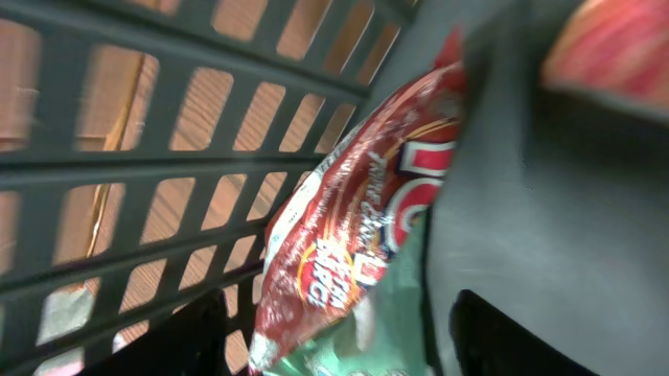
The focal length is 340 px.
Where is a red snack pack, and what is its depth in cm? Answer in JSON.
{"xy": [340, 226], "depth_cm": 13.5}
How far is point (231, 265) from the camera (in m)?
0.171
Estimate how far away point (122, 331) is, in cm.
13.2
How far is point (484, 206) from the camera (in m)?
0.150
